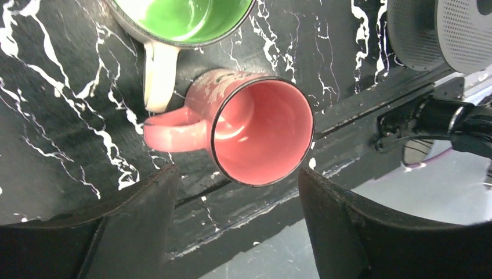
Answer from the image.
From the jaws, the green mug @ (173, 25) is off to the left as seen in the photo.
Sliding the pink mug @ (245, 117) over to the green mug @ (173, 25) would move it in the image in this vertical direction: up.
